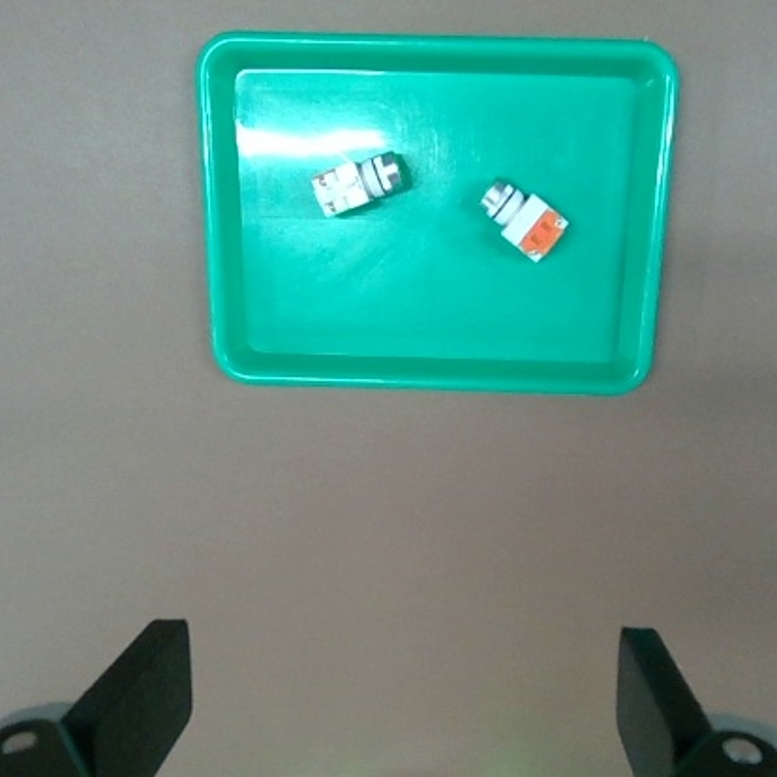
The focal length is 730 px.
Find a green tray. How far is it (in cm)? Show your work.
Pixel: (404, 291)
Edge pixels: (206, 208), (663, 218)
Apparent size = √((663 - 206)² + (218 - 208)²) = 457 px
True size ≈ 33.4 cm
Depth = focal length · true size / apparent size = 730 · 33.4 / 457 = 53.4 cm
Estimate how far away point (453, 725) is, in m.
0.677
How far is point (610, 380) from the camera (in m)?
0.563
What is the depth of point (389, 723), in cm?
67.8
